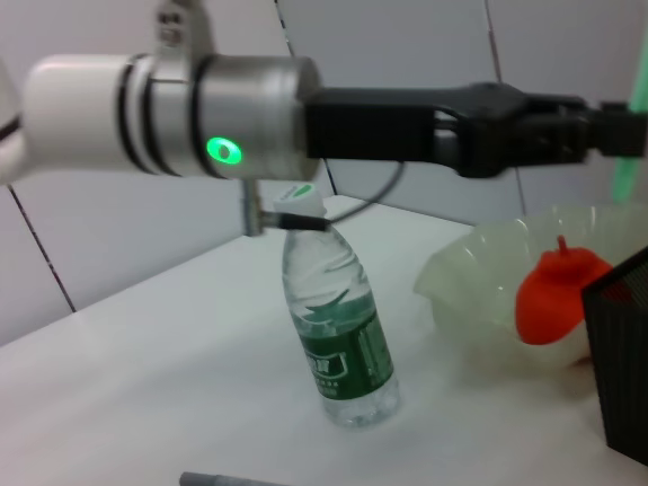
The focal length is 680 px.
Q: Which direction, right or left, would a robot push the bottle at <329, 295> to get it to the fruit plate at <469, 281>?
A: Right
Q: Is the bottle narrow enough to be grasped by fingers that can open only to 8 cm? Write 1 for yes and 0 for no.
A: 1
